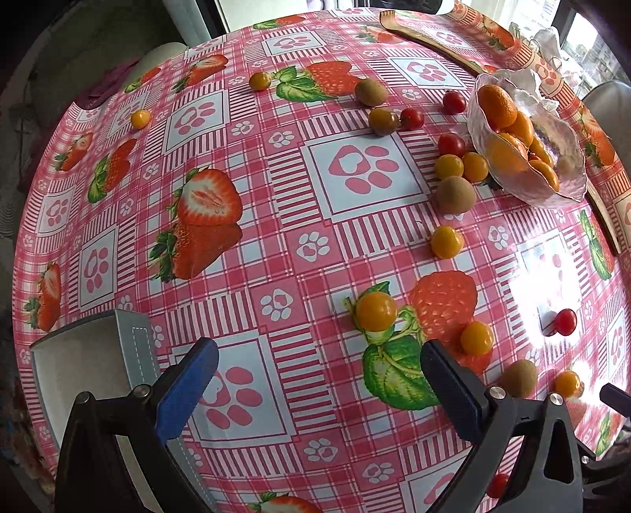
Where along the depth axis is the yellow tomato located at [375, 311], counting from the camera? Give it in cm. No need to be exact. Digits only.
12
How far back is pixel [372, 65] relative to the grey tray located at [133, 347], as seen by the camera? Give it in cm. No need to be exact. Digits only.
7
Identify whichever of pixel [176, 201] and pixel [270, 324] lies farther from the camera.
pixel [176, 201]
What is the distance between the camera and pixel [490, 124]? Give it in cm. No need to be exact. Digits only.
13
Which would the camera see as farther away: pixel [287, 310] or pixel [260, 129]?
pixel [260, 129]
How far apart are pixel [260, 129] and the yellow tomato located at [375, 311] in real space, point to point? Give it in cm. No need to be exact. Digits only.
17
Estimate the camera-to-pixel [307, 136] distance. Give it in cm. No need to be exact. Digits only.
17
